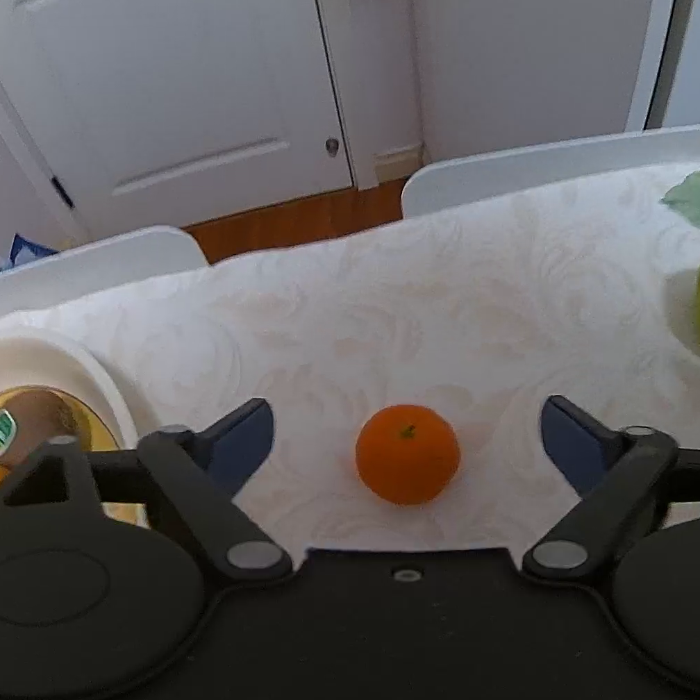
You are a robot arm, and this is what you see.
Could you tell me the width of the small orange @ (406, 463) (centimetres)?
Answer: About 3.7cm, judging by the image.
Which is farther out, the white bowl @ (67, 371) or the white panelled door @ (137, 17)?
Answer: The white panelled door.
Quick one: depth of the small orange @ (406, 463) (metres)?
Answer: Somewhere near 0.168m.
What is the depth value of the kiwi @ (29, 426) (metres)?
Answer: I'd estimate 0.165m.
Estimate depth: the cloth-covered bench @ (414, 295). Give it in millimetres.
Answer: 238mm.
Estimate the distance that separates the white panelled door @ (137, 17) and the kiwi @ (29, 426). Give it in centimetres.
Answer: 99.8cm
